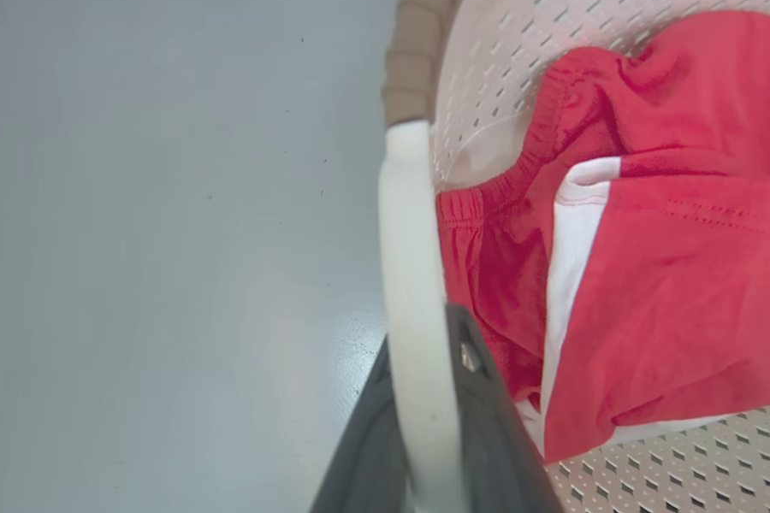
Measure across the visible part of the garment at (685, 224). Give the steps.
Real span: about 15.4 cm
Opposite edges: (650, 42), (722, 413)
Apparent span = sqrt((722 - 650)^2 + (413 - 42)^2) = 378 px
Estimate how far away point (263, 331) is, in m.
0.396
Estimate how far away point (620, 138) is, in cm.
15.6
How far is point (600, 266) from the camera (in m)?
0.162
